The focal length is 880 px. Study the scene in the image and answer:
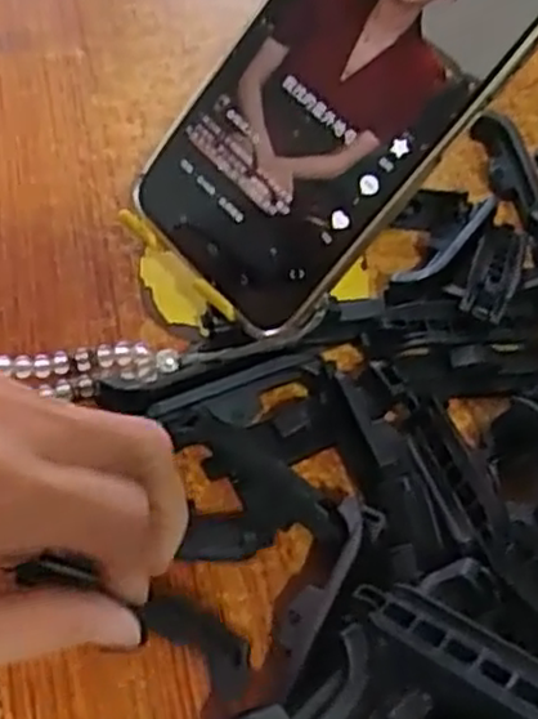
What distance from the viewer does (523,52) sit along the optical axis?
10.16 inches

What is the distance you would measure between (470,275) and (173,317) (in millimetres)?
116

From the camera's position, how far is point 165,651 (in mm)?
266

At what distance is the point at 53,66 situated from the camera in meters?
0.422

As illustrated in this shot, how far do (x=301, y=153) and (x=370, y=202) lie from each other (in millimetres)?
30

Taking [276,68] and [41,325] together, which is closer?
[276,68]

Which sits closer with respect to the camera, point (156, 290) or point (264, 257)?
point (264, 257)

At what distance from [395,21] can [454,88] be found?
29mm

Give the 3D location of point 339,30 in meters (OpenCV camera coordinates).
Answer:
(0.022, -0.105, 0.277)

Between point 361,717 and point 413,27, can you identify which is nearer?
point 361,717

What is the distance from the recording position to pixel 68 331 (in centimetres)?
32.8

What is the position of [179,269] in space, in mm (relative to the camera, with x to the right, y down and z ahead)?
(-36, -36, 350)

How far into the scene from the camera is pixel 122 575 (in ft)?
0.735

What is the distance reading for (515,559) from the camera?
0.278m

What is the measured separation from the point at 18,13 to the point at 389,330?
263mm

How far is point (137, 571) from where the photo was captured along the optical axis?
227 millimetres

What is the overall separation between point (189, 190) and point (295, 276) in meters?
0.051

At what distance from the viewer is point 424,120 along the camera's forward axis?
269 millimetres

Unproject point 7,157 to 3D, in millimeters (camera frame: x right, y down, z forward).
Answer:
(-114, -88, 375)

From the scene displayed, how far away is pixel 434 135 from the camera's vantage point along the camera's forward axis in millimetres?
268

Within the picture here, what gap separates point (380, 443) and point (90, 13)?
0.930 feet

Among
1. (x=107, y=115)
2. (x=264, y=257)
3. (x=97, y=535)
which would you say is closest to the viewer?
(x=97, y=535)

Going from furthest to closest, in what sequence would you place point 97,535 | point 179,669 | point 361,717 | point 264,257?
point 264,257
point 179,669
point 361,717
point 97,535
